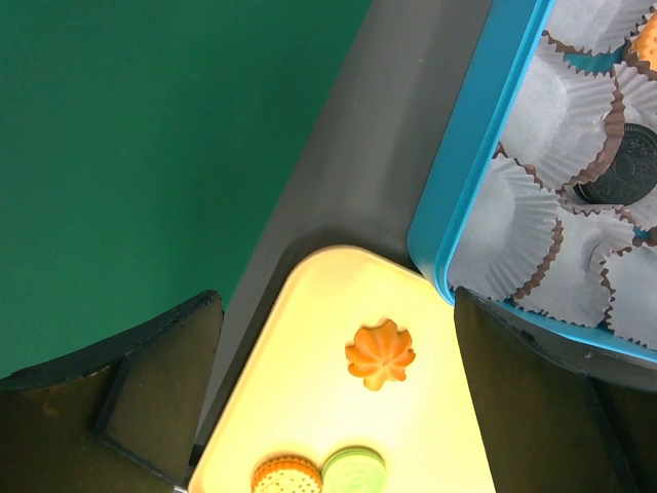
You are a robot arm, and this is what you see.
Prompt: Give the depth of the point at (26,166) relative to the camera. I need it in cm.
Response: 18.8 centimetres

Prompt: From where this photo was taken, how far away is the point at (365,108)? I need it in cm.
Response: 21.2 centimetres

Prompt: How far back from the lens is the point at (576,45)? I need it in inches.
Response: 7.6 inches

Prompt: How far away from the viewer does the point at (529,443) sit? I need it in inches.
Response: 3.5 inches

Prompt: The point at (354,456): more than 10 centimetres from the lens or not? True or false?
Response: True

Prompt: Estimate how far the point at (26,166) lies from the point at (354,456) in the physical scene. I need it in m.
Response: 0.252 metres

